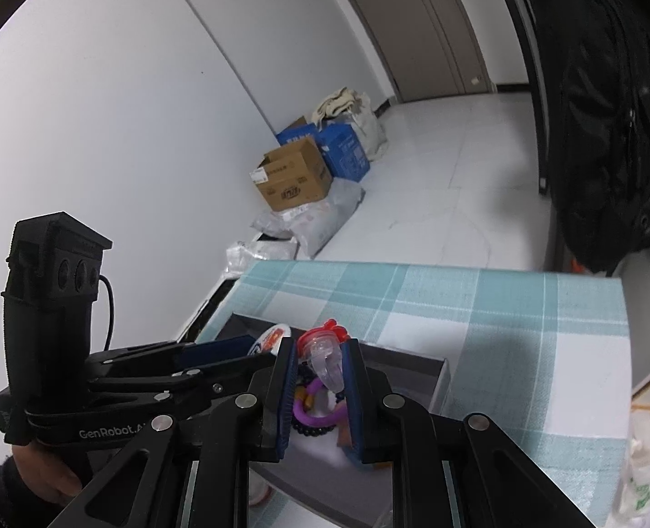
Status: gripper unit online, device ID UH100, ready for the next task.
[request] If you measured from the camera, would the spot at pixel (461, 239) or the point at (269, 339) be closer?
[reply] point at (269, 339)
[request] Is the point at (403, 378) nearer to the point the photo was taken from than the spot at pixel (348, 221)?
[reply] Yes
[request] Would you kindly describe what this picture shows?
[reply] A black gripper labelled GenRobot reaches over an open grey container of small colourful items on a cloth-covered table, with boxes and bags by the wall and a door in the background.
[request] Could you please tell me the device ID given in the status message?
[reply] UH100
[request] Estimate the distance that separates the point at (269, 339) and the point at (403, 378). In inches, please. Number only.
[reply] 3.4
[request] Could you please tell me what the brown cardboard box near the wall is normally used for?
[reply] Packing and shipping goods
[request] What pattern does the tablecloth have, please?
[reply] A plaid check pattern
